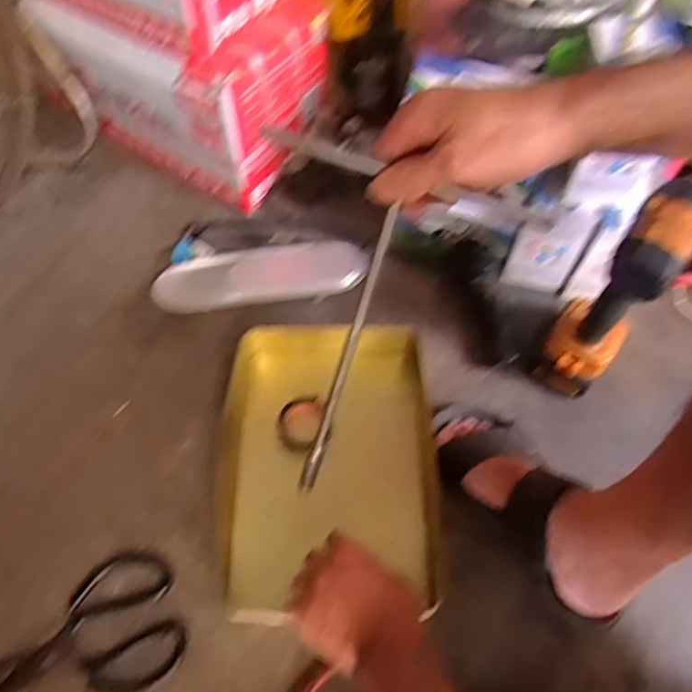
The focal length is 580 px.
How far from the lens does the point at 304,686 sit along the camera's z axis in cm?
53.6

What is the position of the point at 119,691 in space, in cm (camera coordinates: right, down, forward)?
(-20.9, 32.0, 53.7)

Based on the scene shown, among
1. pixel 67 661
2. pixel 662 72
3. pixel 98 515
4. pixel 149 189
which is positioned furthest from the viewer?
pixel 149 189

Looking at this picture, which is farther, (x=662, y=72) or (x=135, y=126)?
(x=135, y=126)

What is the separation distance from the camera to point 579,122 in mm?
308

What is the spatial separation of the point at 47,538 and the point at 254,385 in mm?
261

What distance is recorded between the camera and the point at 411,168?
343mm

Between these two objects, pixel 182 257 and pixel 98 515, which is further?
pixel 182 257

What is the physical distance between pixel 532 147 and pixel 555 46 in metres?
0.392

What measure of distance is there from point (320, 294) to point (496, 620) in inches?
16.49

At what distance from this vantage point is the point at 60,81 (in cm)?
78.2

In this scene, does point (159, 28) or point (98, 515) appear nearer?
point (98, 515)

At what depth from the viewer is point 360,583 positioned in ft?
1.509

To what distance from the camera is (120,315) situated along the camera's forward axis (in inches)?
29.22

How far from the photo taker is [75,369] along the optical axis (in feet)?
2.392

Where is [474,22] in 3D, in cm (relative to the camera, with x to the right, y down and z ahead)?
(13.8, -34.9, 62.8)

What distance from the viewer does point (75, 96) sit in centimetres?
80.1

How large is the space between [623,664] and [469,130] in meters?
0.534

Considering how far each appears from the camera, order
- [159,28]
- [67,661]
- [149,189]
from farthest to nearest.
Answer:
[149,189]
[159,28]
[67,661]

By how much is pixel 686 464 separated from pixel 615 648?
0.260 metres

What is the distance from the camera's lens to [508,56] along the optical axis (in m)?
0.655

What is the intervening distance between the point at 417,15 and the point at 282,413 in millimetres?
499

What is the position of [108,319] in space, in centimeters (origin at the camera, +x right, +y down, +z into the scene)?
(-30.2, -3.3, 73.8)
